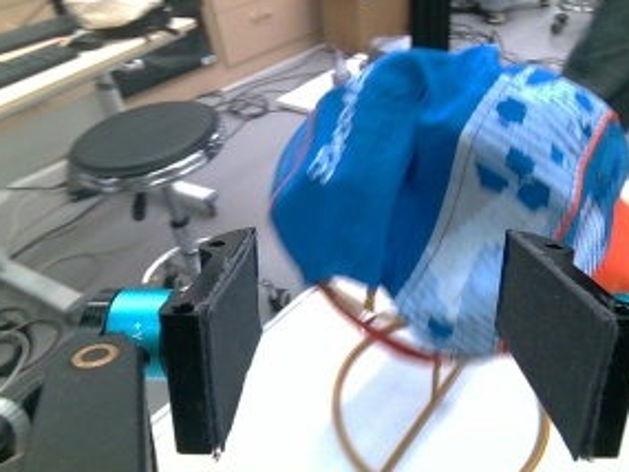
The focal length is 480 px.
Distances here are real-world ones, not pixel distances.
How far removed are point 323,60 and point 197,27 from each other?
75.9cm

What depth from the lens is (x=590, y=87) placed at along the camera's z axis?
1176 mm

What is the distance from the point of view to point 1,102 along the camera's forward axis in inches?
41.42

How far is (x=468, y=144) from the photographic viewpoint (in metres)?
0.173

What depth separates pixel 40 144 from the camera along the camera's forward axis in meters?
1.581

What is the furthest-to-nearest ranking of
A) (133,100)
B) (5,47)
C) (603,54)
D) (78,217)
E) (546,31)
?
(546,31)
(133,100)
(78,217)
(5,47)
(603,54)

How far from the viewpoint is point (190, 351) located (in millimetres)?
73

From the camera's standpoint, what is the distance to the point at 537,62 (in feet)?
8.155

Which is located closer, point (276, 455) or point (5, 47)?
point (276, 455)

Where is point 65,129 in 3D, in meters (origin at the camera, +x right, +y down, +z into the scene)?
(-0.833, -0.358, 1.624)

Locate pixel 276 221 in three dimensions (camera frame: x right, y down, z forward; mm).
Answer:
(-16, -6, 213)

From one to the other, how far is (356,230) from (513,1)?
3.617m

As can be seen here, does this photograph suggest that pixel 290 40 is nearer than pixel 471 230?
No

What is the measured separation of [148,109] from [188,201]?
0.684 meters

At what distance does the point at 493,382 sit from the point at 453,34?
3.091 meters

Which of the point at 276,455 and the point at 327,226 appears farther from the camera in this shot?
the point at 276,455

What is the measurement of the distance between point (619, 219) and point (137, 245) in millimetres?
1637

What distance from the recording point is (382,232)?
7.53 inches

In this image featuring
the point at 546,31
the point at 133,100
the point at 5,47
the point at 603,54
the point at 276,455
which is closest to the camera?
the point at 276,455

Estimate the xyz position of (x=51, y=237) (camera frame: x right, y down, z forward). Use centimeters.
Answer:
(-95.6, 0.5, 176.8)

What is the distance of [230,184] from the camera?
1.884 meters

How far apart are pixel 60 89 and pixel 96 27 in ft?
0.851

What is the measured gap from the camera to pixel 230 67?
2.736m
